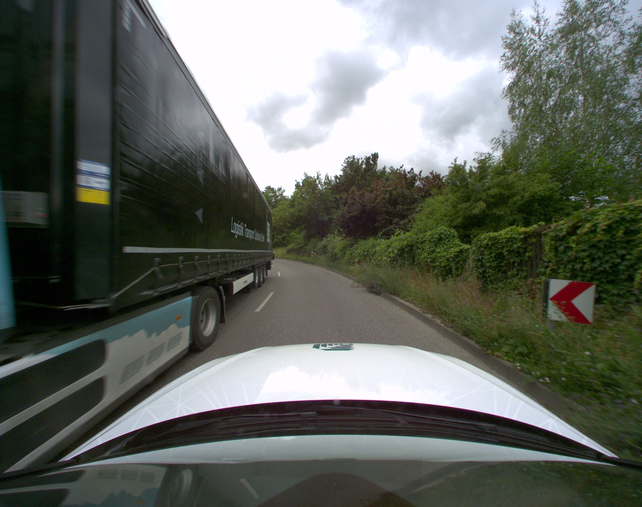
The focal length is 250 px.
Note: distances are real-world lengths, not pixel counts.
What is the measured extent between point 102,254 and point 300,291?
7.78m

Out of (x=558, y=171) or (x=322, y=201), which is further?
(x=322, y=201)

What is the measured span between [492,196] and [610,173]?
20.4 feet

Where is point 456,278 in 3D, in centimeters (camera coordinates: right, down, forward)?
(309, 57, 553)

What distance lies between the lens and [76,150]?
1.86m

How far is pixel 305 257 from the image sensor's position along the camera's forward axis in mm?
28281

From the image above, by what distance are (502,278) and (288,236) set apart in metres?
46.3

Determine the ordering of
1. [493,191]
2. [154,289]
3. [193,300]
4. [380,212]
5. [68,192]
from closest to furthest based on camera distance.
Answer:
1. [68,192]
2. [154,289]
3. [193,300]
4. [493,191]
5. [380,212]

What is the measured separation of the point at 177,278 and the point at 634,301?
16.7 ft

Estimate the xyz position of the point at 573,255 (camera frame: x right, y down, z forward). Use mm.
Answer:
(3405, 33, 3211)

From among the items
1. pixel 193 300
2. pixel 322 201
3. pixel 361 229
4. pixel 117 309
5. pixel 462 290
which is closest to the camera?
pixel 117 309

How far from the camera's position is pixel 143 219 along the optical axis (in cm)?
253

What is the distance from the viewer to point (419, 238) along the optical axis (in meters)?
8.27

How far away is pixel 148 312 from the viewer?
9.54ft

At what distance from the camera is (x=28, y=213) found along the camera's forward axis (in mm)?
1573

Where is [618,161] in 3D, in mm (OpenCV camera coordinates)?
(9951, -3023, 7837)

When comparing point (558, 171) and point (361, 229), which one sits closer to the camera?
point (558, 171)

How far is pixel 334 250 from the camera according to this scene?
2035cm

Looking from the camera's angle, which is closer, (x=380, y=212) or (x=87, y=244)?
(x=87, y=244)

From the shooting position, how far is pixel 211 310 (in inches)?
162

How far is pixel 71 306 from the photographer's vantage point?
1.85m

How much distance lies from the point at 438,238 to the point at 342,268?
9516 mm

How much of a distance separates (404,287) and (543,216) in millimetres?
5260
